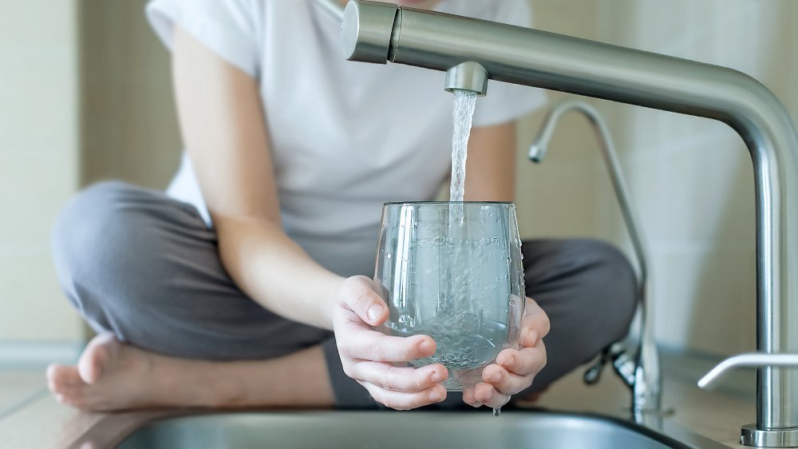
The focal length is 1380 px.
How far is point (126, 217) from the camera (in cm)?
124.1
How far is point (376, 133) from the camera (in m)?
1.402
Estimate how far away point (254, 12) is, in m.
1.339
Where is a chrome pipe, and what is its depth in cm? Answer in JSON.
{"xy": [645, 350], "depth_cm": 124.0}
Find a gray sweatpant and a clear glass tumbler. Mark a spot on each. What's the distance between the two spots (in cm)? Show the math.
Gray sweatpant: at (212, 318), depth ≈ 127.8 cm
Clear glass tumbler: at (452, 280), depth ≈ 85.7 cm
Difference across the image ≈ 21.2 cm
Depth difference = 127.8 - 85.7 = 42.1 cm
Total distance = sqrt(difference across the image^2 + depth difference^2) = sqrt(21.2^2 + 42.1^2) = 47.1 cm
